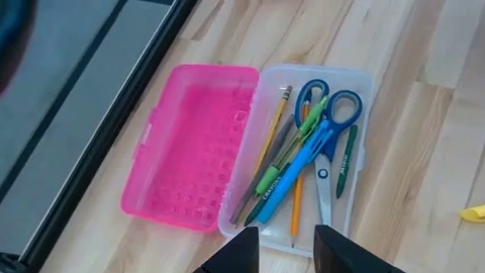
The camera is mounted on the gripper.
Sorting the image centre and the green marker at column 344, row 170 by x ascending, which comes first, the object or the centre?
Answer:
the centre
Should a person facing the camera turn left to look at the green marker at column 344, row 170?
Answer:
yes
